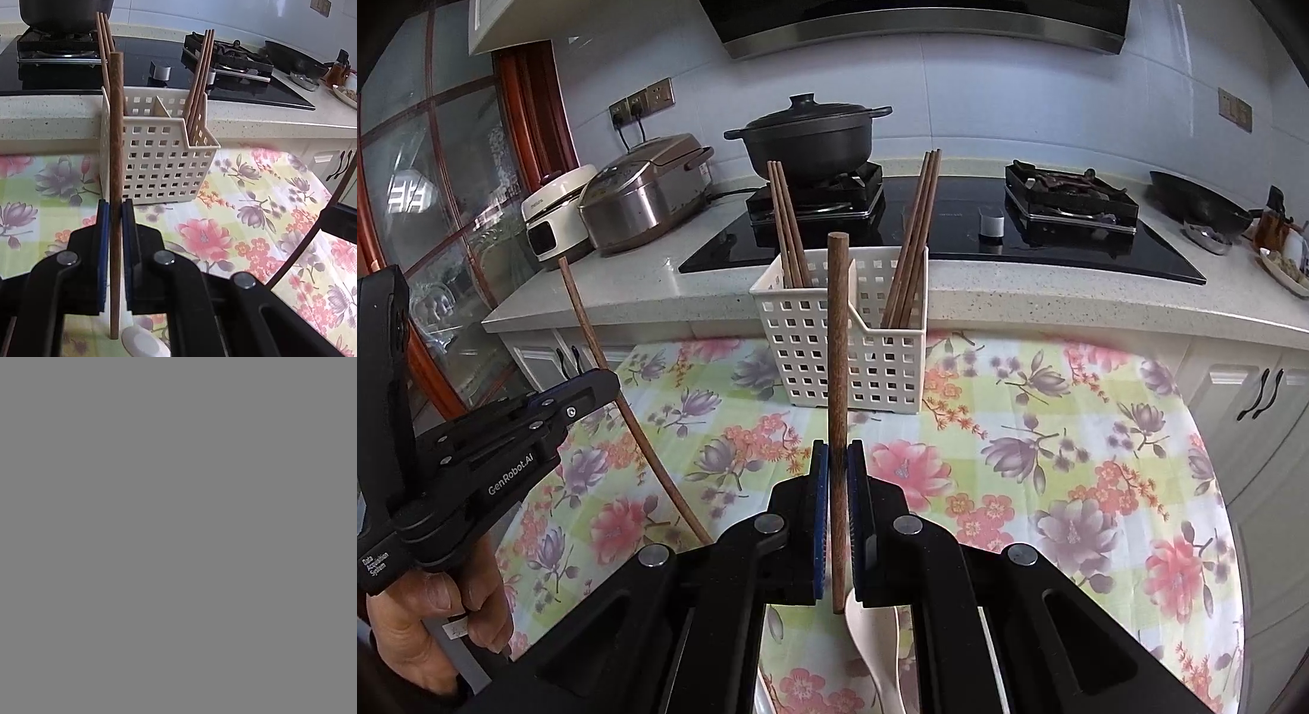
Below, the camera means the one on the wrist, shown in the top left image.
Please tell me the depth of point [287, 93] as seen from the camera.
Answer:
Point [287, 93] lies at roughly 648 millimetres from the camera.
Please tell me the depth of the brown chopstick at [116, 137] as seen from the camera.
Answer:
The brown chopstick at [116, 137] lies at roughly 115 millimetres from the camera.
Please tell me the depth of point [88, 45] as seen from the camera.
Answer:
Point [88, 45] lies at roughly 470 millimetres from the camera.
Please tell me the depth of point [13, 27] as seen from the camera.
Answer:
Point [13, 27] lies at roughly 613 millimetres from the camera.
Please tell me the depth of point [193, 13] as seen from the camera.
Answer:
Point [193, 13] lies at roughly 836 millimetres from the camera.
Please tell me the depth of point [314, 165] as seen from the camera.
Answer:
Point [314, 165] lies at roughly 736 millimetres from the camera.
